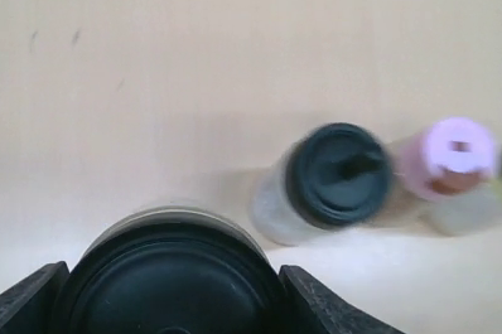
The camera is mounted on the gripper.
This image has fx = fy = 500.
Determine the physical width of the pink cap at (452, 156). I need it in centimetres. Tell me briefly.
For the pink cap at (452, 156), the width is 4.6cm.
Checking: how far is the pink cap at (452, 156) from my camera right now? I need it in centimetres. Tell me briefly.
From where the picture was taken, the pink cap at (452, 156) is about 31.5cm away.
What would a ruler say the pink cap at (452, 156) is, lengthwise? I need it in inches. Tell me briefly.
The actual length of the pink cap at (452, 156) is close to 2.6in.
